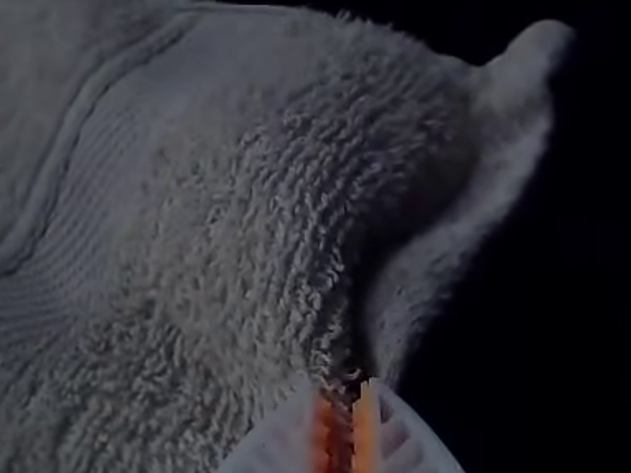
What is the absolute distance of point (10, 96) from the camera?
0.223 meters

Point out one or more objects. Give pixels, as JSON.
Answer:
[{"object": "towel", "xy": [241, 193]}]

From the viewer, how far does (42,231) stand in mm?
211

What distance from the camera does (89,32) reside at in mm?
223

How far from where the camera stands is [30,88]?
22.2 centimetres

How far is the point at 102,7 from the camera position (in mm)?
225

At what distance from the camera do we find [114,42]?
220mm

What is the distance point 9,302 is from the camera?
20.5 centimetres
